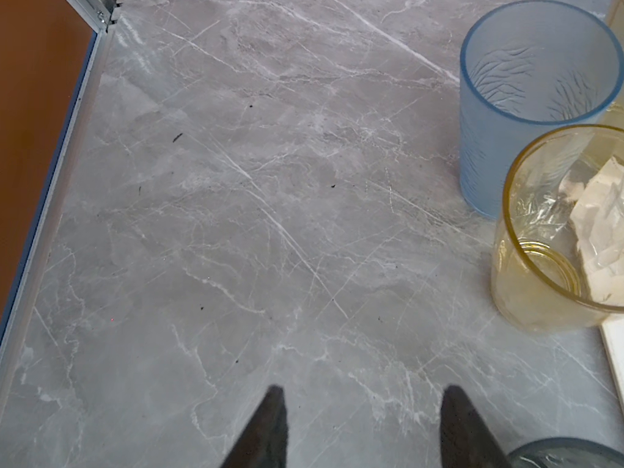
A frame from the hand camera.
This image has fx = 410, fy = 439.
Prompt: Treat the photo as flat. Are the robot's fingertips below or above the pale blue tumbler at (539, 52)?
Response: In the photo, the robot's fingertips are below the pale blue tumbler at (539, 52).

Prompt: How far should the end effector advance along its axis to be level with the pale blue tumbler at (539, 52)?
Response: About 206 mm.

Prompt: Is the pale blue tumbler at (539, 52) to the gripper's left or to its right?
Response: Confirmed: right.

